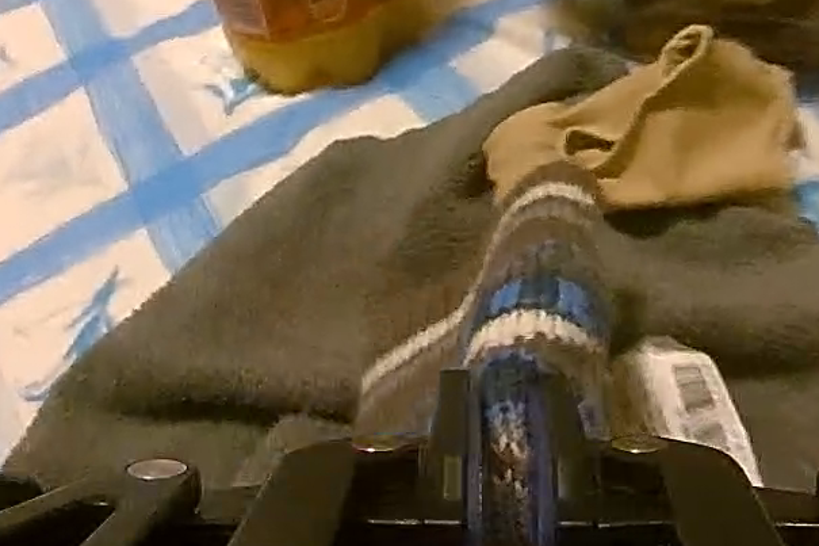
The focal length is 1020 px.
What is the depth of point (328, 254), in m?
0.331
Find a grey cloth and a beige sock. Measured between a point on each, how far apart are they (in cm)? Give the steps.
Grey cloth: at (244, 358), depth ≈ 28.9 cm
Beige sock: at (703, 126), depth ≈ 31.1 cm
Gap in the image plane ≈ 15.5 cm
Depth gap = 31.1 − 28.9 = 2.2 cm
Total distance = √(gap in the image plane² + depth gap²) = √(15.5² + 2.2²) = 15.7 cm
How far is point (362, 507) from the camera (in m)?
0.089
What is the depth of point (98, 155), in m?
0.403
